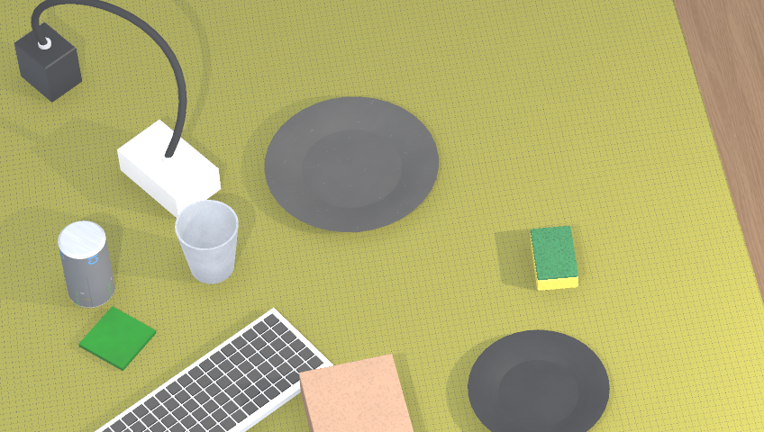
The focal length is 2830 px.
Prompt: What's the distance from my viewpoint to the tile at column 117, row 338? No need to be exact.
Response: 392 cm

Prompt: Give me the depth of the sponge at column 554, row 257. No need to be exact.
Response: 395 cm

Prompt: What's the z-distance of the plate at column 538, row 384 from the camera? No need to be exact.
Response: 385 cm

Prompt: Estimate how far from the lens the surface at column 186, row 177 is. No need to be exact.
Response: 404 cm

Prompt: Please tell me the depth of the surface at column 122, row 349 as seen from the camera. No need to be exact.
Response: 391 cm

